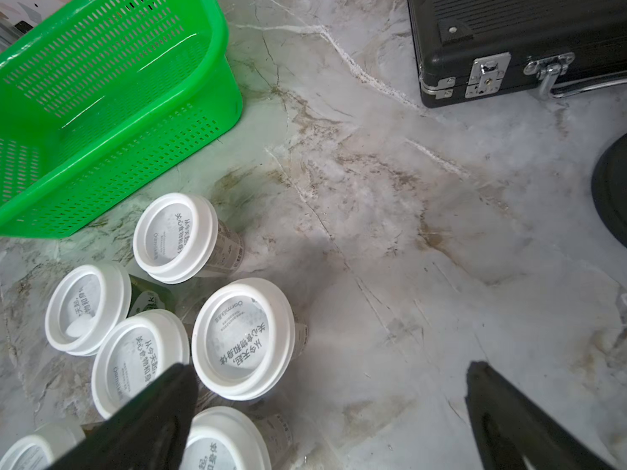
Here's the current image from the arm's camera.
Would the black case at pixel (563, 28) sit on the right once the photo is rotated through 180 degrees?

no

If the gripper moves right in the camera's view, relative to the chrome latch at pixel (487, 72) is it heading away from it or toward it?

toward it

If the frame stays fixed, which way must the picture move to put the black case at pixel (563, 28) in the centre, right or left?

left

To keep clear of the chrome latch, which way should the gripper head, right or left, from the camera's view?

left

